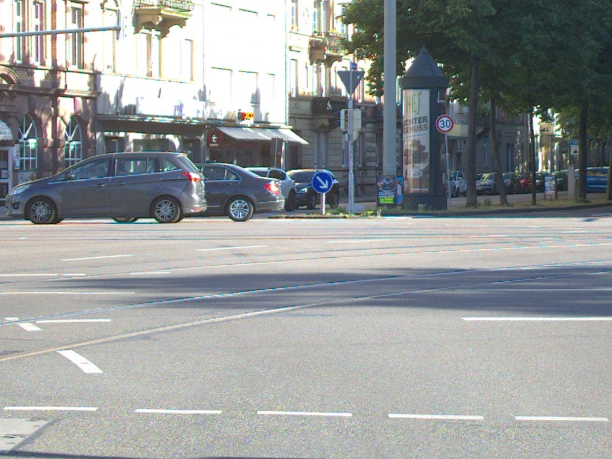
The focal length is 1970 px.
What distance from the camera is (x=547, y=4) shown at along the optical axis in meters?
70.8

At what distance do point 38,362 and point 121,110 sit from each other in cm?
6455

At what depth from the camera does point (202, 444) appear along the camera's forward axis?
32.3ft

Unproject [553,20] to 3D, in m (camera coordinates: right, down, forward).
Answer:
(8.58, -7.19, 68.09)

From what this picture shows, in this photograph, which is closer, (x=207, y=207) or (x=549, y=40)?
(x=207, y=207)

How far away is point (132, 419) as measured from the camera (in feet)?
35.1

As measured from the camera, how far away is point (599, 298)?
1914cm

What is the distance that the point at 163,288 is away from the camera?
2033 cm

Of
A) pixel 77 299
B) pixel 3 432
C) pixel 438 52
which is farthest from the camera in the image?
pixel 438 52

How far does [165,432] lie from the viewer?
1021 centimetres

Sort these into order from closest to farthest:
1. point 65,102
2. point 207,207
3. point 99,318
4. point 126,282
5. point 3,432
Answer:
point 3,432 < point 99,318 < point 126,282 < point 207,207 < point 65,102

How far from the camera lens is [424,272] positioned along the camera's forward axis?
2298 centimetres

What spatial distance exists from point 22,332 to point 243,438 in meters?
5.83

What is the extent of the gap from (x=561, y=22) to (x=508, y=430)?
58.9 m

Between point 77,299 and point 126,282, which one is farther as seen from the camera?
point 126,282

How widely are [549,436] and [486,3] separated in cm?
5625

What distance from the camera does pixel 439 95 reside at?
6482 centimetres

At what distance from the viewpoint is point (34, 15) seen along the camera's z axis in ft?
233

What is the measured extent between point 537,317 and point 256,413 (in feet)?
21.4

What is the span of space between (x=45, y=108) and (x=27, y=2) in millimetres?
4019

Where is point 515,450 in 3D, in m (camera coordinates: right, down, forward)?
(1.06, 1.11, 9.95)

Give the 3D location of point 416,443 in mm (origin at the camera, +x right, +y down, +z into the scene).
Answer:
(561, 1083, 10073)

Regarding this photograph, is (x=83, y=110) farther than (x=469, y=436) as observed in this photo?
Yes
